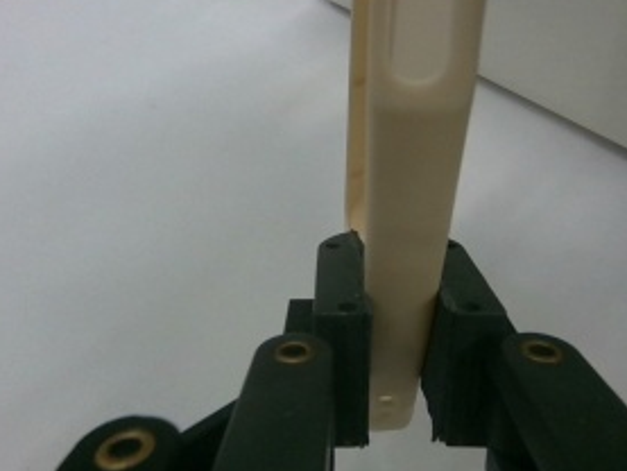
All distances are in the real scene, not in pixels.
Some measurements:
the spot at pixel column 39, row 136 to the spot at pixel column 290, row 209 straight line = 125 mm
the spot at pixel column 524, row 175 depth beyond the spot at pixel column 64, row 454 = 94 mm
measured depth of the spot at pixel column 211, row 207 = 218 mm
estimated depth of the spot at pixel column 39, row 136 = 238 mm
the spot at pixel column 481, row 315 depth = 75 mm
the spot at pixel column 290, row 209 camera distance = 221 mm
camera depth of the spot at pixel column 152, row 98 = 263 mm
